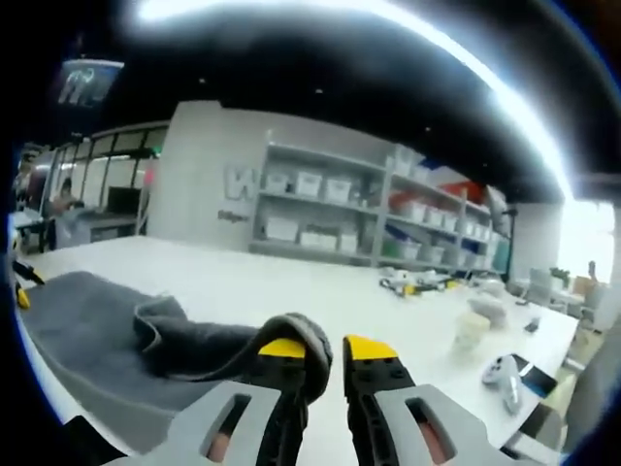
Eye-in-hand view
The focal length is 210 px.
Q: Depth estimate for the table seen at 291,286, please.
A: 0.681 metres
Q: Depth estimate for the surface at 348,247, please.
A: 2.717 metres
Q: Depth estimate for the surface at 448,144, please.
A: 2.705 metres
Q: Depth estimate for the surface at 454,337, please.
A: 0.410 metres
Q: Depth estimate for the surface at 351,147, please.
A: 2.931 metres
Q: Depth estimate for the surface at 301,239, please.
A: 2.555 metres
